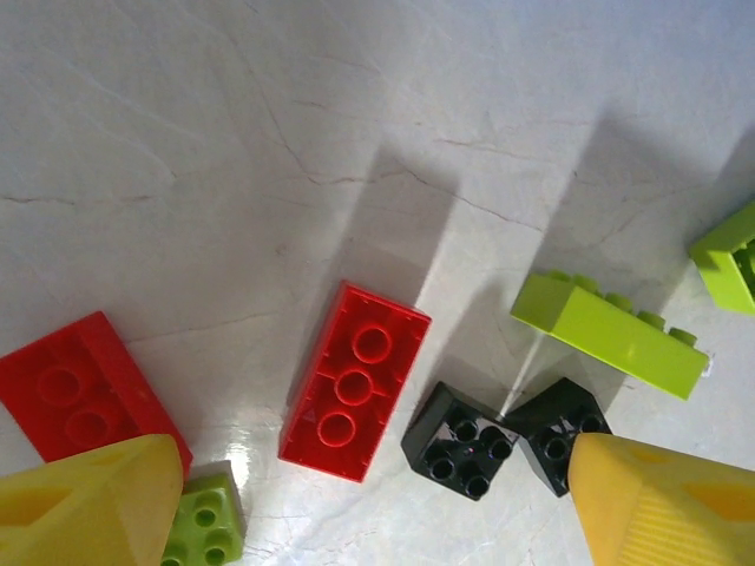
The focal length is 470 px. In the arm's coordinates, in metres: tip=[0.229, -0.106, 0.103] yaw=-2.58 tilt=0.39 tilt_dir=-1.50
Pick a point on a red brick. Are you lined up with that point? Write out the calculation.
Red brick: pixel (65, 389)
Where the gripper would land: (336, 368)
Error right in the image: about -0.086 m
Error up in the image: about -0.003 m
Image right, in the arm's axes = (cos(yaw), sin(yaw)) = (cos(-2.58), sin(-2.58)) = (-0.846, -0.533)
Image up, in the arm's axes = (-sin(yaw), cos(yaw)) = (0.533, -0.846)
Move = error right * image right + error up * image up = -0.086 * (-0.846, -0.533) + (-0.003) * (0.533, -0.846) = (0.071, 0.048) m
Goal = tip + move = (0.229, -0.106) + (0.071, 0.048) = (0.300, -0.058) m
Distance to move = sqrt(0.071^2 + 0.048^2) = 0.086 m
Lined up (within 0.02 m)? 0.086 >= 0.02, so no
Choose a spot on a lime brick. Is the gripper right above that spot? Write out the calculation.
Lime brick: pixel (729, 271)
Where the gripper would land: (336, 368)
Error right in the image: about 0.153 m
Error up in the image: about 0.030 m
Image right, in the arm's axes = (cos(yaw), sin(yaw)) = (cos(-2.58), sin(-2.58)) = (-0.846, -0.533)
Image up, in the arm's axes = (-sin(yaw), cos(yaw)) = (0.533, -0.846)
Move = error right * image right + error up * image up = 0.153 * (-0.846, -0.533) + 0.030 * (0.533, -0.846) = (-0.113, -0.107) m
Goal = tip + move = (0.229, -0.106) + (-0.113, -0.107) = (0.116, -0.213) m
Distance to move = sqrt((-0.113)^2 + (-0.107)^2) = 0.156 m
Lined up (within 0.02 m)? 0.156 >= 0.02, so no
